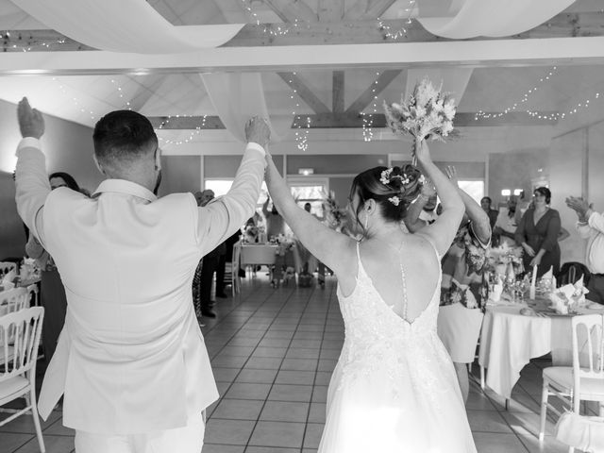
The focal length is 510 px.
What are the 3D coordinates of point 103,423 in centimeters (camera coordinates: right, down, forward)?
(-49, 48, 126)

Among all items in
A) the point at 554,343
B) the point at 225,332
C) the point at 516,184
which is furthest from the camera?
the point at 516,184

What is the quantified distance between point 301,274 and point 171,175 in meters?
4.69

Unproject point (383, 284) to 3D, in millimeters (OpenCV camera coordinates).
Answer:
(268, 190, 1685)

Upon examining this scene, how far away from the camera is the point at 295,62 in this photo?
4.88 meters

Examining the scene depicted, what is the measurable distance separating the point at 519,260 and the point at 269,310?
358 centimetres

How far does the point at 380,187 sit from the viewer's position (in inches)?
67.0

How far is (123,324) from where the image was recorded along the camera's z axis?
4.05 feet

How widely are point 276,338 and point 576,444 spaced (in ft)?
10.7

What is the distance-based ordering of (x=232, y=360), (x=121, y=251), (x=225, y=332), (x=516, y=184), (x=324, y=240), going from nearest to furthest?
(x=121, y=251), (x=324, y=240), (x=232, y=360), (x=225, y=332), (x=516, y=184)

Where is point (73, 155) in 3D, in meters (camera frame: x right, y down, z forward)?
(-3.65, -1.14, 8.20)

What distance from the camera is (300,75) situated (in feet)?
20.6

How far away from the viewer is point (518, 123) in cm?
754

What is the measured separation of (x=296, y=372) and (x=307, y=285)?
4.88m

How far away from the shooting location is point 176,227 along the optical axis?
1.22 m

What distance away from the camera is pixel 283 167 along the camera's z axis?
484 inches

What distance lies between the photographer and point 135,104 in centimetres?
782

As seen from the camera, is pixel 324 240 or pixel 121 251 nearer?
pixel 121 251

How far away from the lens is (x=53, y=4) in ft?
10.1

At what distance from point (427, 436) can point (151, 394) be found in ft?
2.99

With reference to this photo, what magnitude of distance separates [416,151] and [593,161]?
18.7 feet

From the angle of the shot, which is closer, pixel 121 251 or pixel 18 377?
pixel 121 251

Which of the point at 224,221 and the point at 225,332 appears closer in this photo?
the point at 224,221
